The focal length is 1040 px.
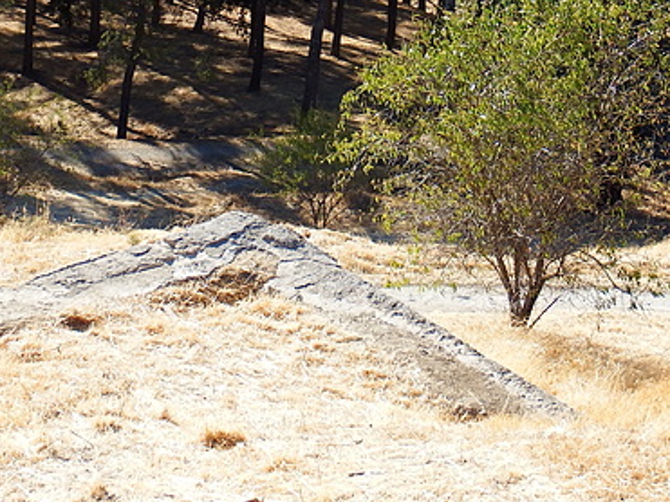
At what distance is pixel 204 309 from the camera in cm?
1064

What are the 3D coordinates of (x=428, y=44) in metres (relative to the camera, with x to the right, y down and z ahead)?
(1.18, -2.61, 12.98)

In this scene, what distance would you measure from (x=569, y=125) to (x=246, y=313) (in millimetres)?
3964

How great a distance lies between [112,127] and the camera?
28755mm

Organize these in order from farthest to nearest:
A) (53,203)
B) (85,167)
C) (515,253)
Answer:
1. (85,167)
2. (53,203)
3. (515,253)

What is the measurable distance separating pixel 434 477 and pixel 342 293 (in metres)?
4.24

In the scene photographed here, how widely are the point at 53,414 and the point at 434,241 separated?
565 centimetres

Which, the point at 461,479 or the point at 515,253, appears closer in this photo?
the point at 461,479

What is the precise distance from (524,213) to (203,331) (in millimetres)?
3843

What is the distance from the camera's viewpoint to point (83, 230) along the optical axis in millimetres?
17234

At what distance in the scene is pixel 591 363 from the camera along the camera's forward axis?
10.7 metres

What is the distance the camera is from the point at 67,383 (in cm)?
831

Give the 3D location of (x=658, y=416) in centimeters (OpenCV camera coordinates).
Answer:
(242, 122, 799)

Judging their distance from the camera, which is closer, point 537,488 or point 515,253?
point 537,488

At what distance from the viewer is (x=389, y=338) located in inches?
383

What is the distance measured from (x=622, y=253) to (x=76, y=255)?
9458mm

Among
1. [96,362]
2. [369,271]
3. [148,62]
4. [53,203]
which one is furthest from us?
[148,62]

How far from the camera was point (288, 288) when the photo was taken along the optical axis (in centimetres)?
1101

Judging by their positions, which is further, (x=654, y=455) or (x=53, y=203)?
(x=53, y=203)

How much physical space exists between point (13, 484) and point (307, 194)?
583 inches

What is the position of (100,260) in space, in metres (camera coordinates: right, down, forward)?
(-2.65, 0.10, 11.87)

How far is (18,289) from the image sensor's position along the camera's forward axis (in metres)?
11.0

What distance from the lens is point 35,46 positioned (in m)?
34.0
